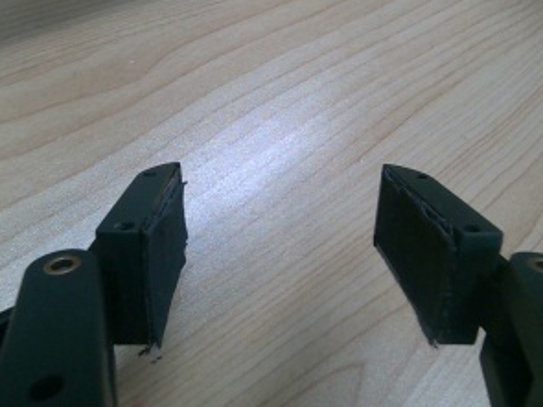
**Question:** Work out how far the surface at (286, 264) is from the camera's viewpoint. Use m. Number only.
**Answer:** 0.130

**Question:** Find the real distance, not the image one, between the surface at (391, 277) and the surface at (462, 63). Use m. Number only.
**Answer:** 0.122

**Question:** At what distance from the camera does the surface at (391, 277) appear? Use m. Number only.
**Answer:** 0.140

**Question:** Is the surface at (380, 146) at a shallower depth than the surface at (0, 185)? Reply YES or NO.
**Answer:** NO

